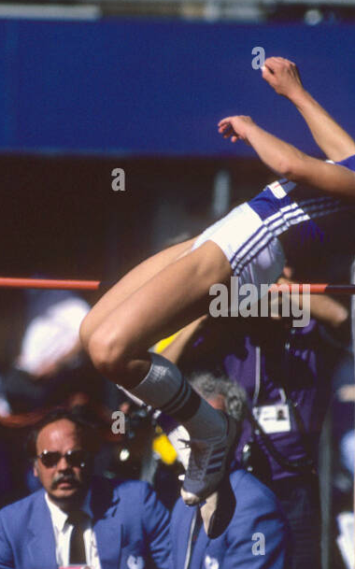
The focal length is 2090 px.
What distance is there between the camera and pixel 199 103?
49.6ft

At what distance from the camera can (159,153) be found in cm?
1517

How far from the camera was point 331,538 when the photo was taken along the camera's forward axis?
14.1 metres

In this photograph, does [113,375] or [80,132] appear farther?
[80,132]

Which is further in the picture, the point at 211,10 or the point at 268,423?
the point at 211,10

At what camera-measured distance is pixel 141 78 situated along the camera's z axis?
15.1 m

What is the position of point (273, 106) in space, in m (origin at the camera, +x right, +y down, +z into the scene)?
(0.68, -1.27, 14.93)

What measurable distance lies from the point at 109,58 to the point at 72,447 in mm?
6508

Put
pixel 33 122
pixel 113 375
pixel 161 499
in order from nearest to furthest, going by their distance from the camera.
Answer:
pixel 113 375 → pixel 161 499 → pixel 33 122

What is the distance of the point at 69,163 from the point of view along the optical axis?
16173 millimetres

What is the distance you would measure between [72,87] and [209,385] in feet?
21.1

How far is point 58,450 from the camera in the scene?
9.03 m

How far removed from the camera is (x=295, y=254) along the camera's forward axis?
7.95 meters

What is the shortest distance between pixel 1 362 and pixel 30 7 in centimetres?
270

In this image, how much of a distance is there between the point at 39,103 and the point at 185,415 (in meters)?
7.38

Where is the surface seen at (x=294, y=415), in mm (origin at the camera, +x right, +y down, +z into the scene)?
(503, 562, 8943)

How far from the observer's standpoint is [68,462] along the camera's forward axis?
8.91 meters

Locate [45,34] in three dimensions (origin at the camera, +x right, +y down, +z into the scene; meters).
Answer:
(-0.94, -1.78, 14.97)

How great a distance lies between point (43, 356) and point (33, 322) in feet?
2.80

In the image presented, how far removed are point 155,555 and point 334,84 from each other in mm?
6635

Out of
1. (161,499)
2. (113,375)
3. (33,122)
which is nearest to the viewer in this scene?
(113,375)

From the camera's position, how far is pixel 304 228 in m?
7.86
